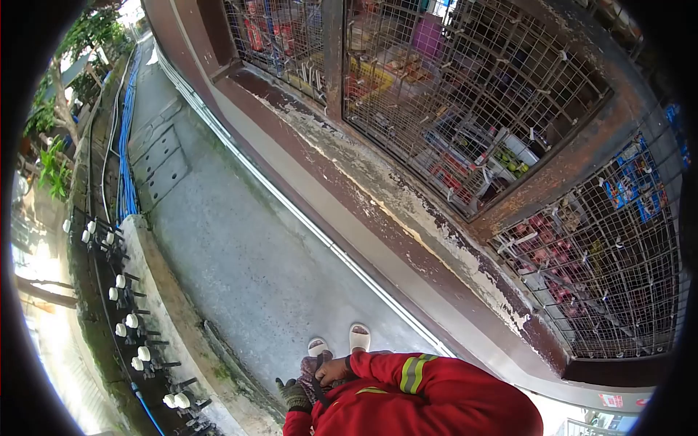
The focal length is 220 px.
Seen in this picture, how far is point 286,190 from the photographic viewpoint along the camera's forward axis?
141.7 cm

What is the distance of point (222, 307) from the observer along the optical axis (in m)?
1.304

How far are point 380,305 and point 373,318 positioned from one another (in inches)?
4.53

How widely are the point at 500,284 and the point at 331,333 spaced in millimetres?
1170

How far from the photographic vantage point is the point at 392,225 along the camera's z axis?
1.560ft

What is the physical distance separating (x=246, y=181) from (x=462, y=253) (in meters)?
1.583

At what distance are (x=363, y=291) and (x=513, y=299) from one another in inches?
39.24

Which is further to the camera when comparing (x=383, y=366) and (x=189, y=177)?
(x=189, y=177)

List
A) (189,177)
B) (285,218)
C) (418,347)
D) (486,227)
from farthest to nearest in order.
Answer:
(189,177)
(285,218)
(418,347)
(486,227)

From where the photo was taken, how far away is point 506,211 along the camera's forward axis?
293 millimetres

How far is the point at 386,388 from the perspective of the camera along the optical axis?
1.330ft

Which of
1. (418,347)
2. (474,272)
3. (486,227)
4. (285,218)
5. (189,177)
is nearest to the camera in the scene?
(486,227)

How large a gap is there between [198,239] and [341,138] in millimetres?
1602

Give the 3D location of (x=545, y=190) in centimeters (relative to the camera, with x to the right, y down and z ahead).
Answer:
(24.6, -4.1, 21.0)

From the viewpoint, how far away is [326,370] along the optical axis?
522 millimetres

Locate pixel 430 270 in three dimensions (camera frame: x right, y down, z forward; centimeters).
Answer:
(17.3, 11.4, 49.5)

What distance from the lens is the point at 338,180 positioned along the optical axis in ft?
1.717

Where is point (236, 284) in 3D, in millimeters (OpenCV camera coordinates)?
(-844, 438, 1371)

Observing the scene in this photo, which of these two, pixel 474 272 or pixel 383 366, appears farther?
pixel 383 366

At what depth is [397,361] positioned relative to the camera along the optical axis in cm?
42.8

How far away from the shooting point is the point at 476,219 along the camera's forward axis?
371 millimetres

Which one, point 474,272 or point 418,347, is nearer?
point 474,272

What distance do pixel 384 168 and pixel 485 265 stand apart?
11.68 inches
